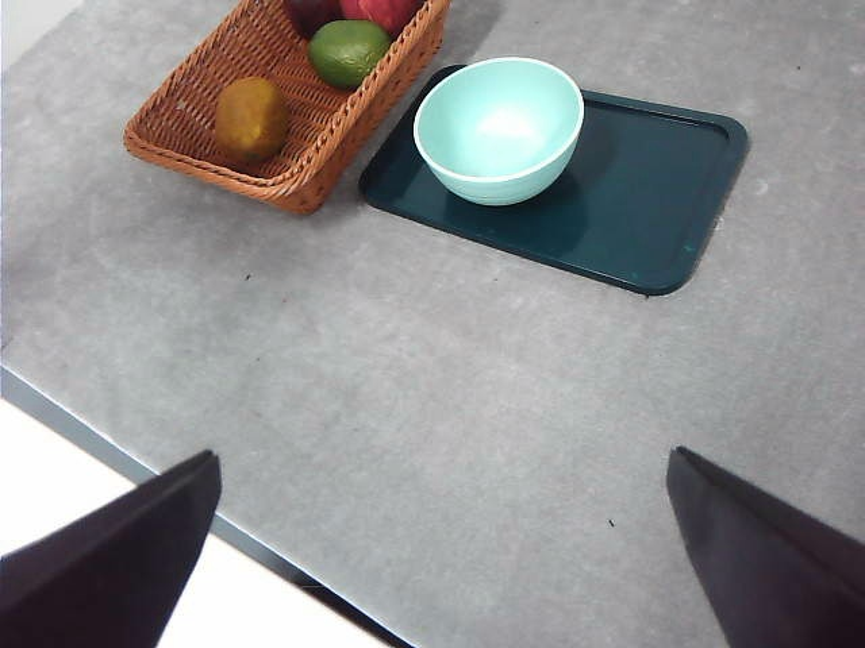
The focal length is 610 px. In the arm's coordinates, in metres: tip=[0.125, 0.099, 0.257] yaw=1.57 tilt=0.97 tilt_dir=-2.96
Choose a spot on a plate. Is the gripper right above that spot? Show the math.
Plate: pixel (649, 189)
Where the gripper would land: (560, 621)
Offset right in the picture ≈ 0.092 m
Offset up in the picture ≈ 0.279 m
Picture right, in the arm's axes = (cos(yaw), sin(yaw)) = (cos(1.57), sin(1.57)) = (0.001, 1.000)
Picture up, in the arm's axes = (-sin(yaw), cos(yaw)) = (-1.000, 0.001)
Move = offset right × picture right + offset up × picture up = 0.092 × (0.001, 1.000) + 0.279 × (-1.000, 0.001) = (-0.279, 0.092) m
Target = tip + move = (0.125, 0.099) + (-0.279, 0.092) = (-0.154, 0.191) m
Distance to move = √((-0.279)² + 0.092²) = 0.294 m
Lined up (within 0.02 m)? 0.294 ≥ 0.02, so no
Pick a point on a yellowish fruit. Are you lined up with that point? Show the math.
Yellowish fruit: pixel (253, 118)
Where the gripper would land: (560, 621)
Offset right in the picture ≈ -0.202 m
Offset up in the picture ≈ 0.362 m
Picture right, in the arm's axes = (cos(yaw), sin(yaw)) = (cos(1.57), sin(1.57)) = (0.001, 1.000)
Picture up, in the arm's axes = (-sin(yaw), cos(yaw)) = (-1.000, 0.001)
Move = offset right × picture right + offset up × picture up = -0.202 × (0.001, 1.000) + 0.362 × (-1.000, 0.001) = (-0.362, -0.202) m
Target = tip + move = (0.125, 0.099) + (-0.362, -0.202) = (-0.237, -0.103) m
Distance to move = √((-0.362)² + (-0.202)²) = 0.415 m
Lined up (within 0.02 m)? 0.415 ≥ 0.02, so no
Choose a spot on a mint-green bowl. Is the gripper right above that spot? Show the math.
Mint-green bowl: pixel (499, 128)
Where the gripper would land: (560, 621)
Offset right in the picture ≈ -0.010 m
Offset up in the picture ≈ 0.344 m
Picture right, in the arm's axes = (cos(yaw), sin(yaw)) = (cos(1.57), sin(1.57)) = (0.001, 1.000)
Picture up, in the arm's axes = (-sin(yaw), cos(yaw)) = (-1.000, 0.001)
Move = offset right × picture right + offset up × picture up = -0.010 × (0.001, 1.000) + 0.344 × (-1.000, 0.001) = (-0.344, -0.010) m
Target = tip + move = (0.125, 0.099) + (-0.344, -0.010) = (-0.219, 0.089) m
Distance to move = √((-0.344)² + (-0.010)²) = 0.344 m
Lined up (within 0.02 m)? 0.344 ≥ 0.02, so no
